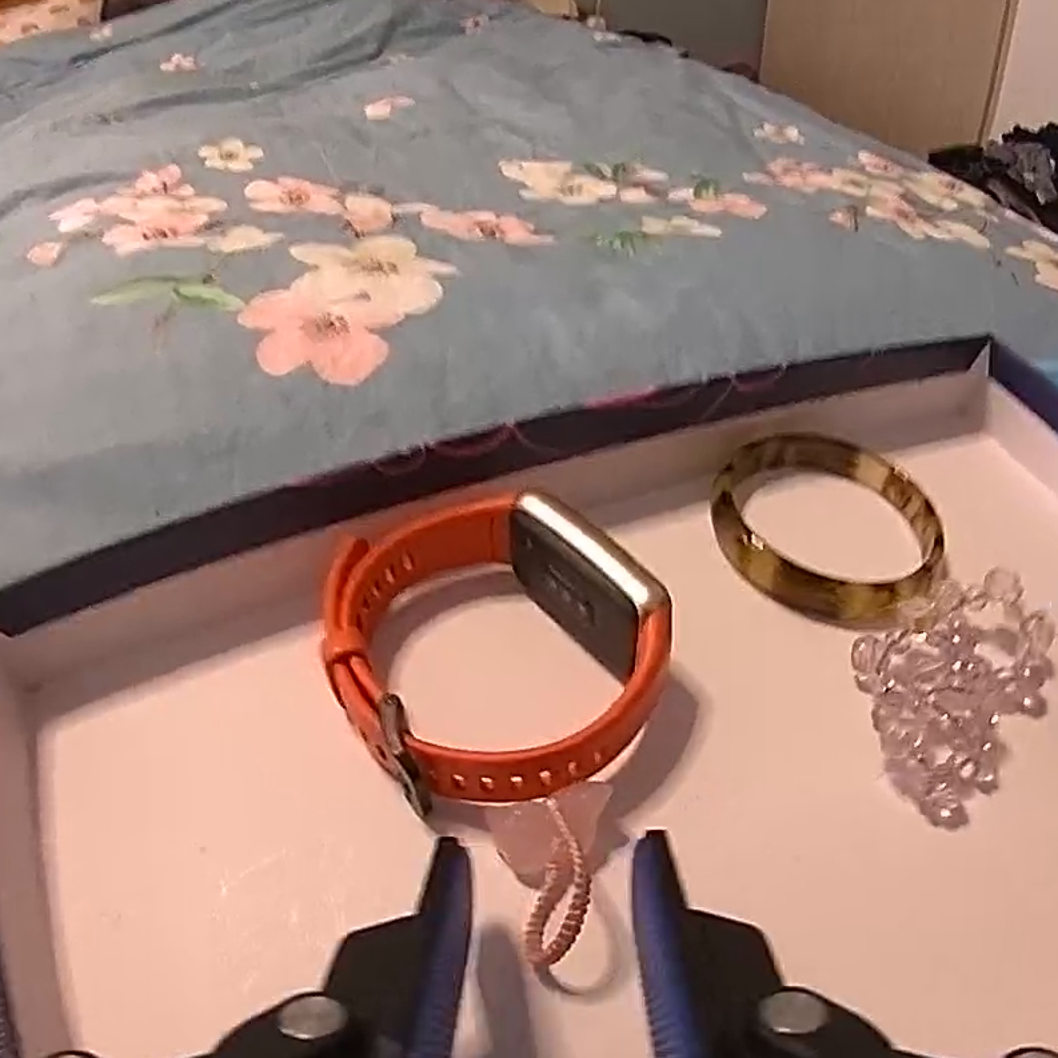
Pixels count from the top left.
Prompt: Counting items across the picture from one side, which side, right or left, should you count from for the orange watch to be counted after the small pink flower @ (327, 335)?
Response: Left

Prompt: Taking min over x of the image's centre point and the tray @ (172, 823), which would be picked, the object or the centre?
Response: The object

Prompt: If the only one of the small pink flower @ (327, 335) and the orange watch left unmoved is the one nearest the lens, is the orange watch left unmoved?
Response: Yes

Prompt: Reading the picture downward from its upper edge, which comes last, the small pink flower @ (327, 335) or the orange watch?
Response: The orange watch

Prompt: If the orange watch stays put and the small pink flower @ (327, 335) is nudged so they separate, which way is the small pink flower @ (327, 335) nudged, left or right, as the camera sees it?
Response: Left

Prompt: Viewing this photo on a small screen that starts at the top and scrolls down, which of the orange watch or the small pink flower @ (327, 335) comes into view last?
Response: The orange watch

